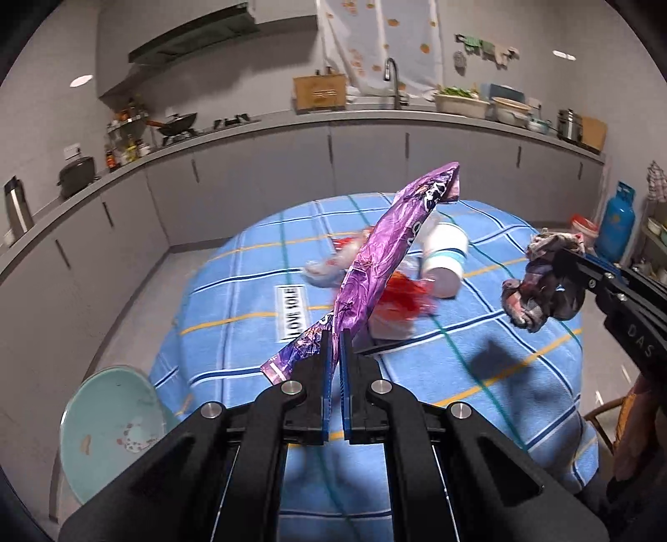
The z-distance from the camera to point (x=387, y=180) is 1.4 meters.
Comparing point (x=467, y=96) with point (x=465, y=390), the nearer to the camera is point (x=465, y=390).
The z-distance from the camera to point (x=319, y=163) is 1.4 meters.
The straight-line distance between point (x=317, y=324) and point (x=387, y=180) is 1.5 meters.
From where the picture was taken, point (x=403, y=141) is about 1.3 meters away.
